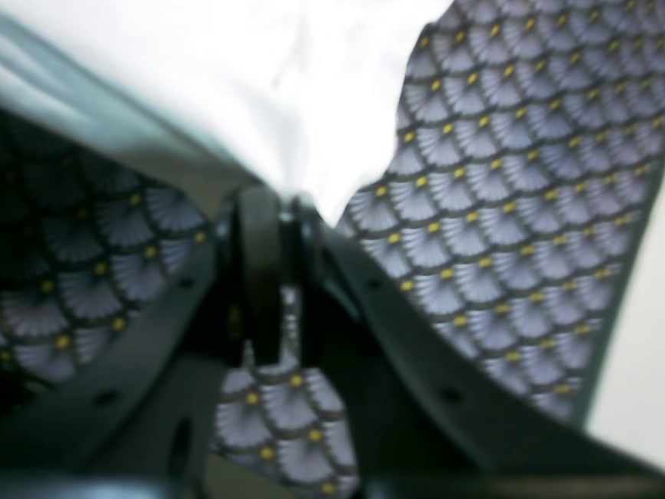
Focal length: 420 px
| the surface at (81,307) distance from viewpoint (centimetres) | 19 |
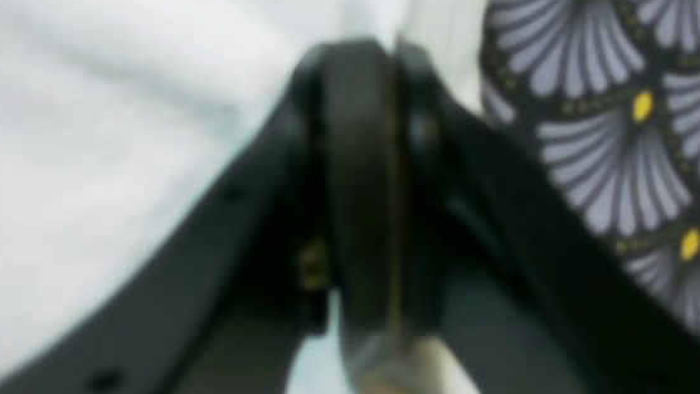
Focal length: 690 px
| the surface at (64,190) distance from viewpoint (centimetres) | 12 |
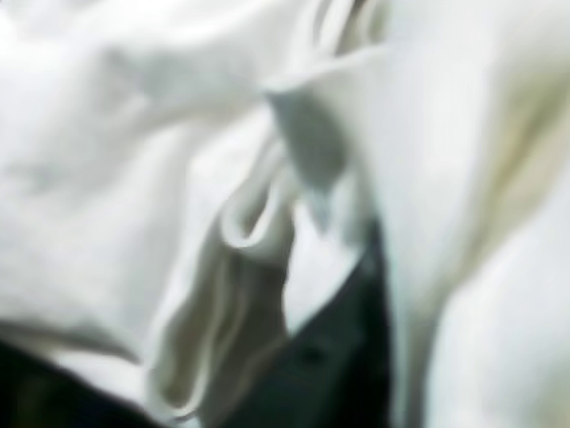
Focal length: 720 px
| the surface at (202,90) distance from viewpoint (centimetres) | 28 |
